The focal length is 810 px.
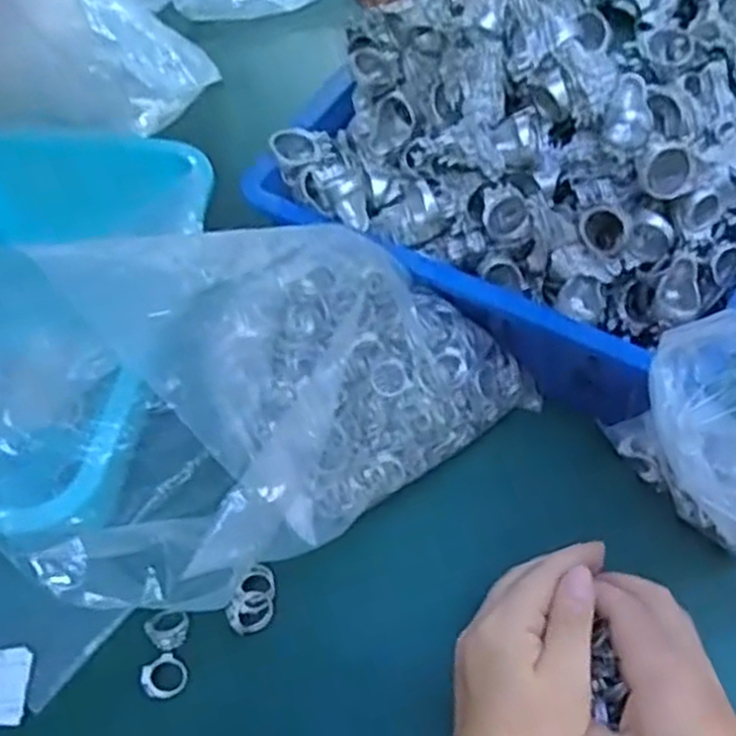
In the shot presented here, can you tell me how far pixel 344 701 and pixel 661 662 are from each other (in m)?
0.180

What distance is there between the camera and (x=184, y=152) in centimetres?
54.0

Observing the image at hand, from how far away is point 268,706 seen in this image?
0.413 m

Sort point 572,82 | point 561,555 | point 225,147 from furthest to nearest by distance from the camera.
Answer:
point 225,147, point 572,82, point 561,555

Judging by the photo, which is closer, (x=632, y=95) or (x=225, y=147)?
(x=632, y=95)

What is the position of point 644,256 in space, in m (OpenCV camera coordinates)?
(0.148, -0.059, 0.428)

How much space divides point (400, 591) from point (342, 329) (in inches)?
6.04

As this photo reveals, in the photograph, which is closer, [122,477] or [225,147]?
[122,477]

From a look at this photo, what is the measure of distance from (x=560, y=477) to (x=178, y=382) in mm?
220

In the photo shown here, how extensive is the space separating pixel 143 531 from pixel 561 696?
0.191m

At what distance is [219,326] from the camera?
443 millimetres

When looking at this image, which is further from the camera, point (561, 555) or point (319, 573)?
point (319, 573)

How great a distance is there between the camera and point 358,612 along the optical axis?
0.451 metres

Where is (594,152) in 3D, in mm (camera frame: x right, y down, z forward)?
(122, -113, 438)

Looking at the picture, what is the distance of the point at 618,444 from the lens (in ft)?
1.476

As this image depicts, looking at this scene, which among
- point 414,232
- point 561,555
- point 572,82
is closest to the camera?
point 561,555

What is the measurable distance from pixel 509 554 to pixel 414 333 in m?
0.143

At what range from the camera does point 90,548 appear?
34.5 cm

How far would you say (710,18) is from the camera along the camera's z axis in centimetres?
64.1

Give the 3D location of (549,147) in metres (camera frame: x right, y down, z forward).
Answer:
(0.099, -0.117, 0.447)

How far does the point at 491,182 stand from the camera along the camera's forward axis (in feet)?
1.447

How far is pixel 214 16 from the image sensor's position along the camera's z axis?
0.743 m

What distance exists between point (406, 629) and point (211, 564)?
163mm
